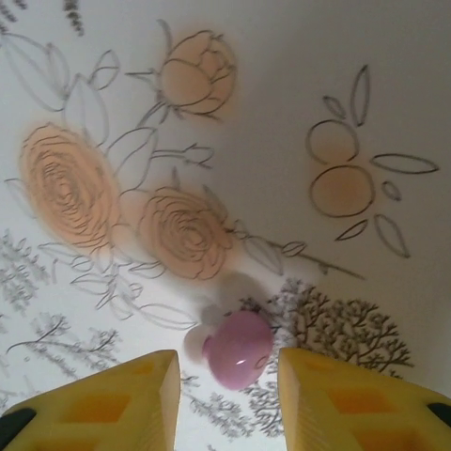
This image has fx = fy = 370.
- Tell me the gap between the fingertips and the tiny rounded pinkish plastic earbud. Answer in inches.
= 0.2
